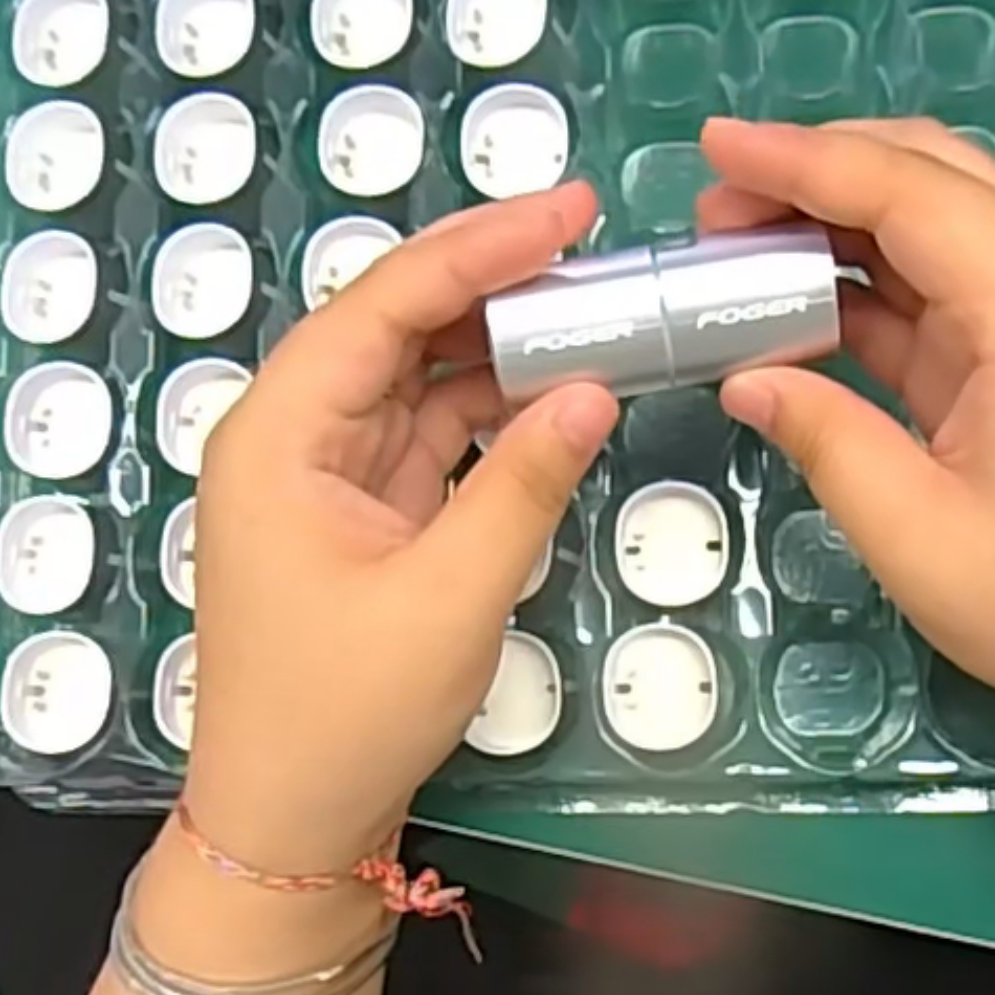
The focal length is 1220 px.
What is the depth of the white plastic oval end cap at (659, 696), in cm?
30.5
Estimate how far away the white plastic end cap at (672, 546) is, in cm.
31.2
